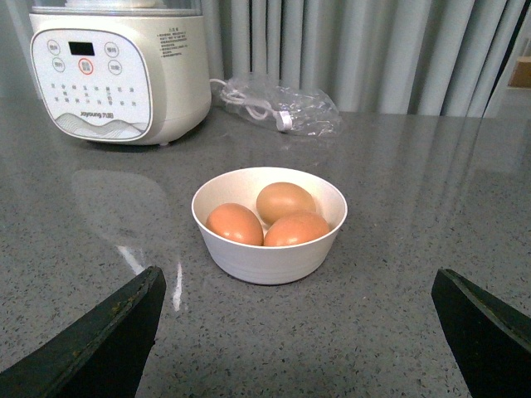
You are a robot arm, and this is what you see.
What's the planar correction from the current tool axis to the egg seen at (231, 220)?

left: 34 mm, down: 63 mm

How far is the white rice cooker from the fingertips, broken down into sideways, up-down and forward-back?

left: 177 mm, up: 17 mm, forward: 331 mm

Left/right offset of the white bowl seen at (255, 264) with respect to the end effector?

left: 16 mm

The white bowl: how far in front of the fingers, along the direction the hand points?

about 93 mm

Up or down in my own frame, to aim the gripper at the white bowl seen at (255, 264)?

down

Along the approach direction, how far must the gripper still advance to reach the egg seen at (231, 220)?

about 128 mm

